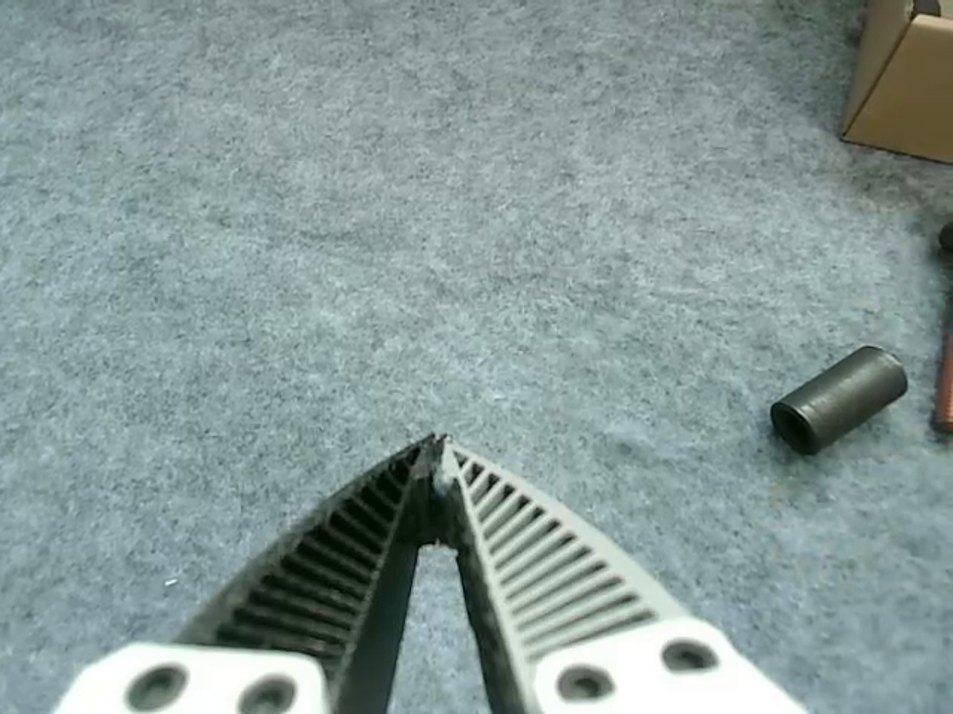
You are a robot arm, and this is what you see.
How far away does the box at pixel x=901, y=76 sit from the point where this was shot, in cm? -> Approximately 21.4 centimetres.
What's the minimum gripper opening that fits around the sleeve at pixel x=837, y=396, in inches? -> Best guess: 0.7 inches.
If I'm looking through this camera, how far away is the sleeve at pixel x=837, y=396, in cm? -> The depth is 18.9 centimetres.
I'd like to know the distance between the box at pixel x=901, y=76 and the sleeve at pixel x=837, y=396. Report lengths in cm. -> About 10.9 centimetres apart.
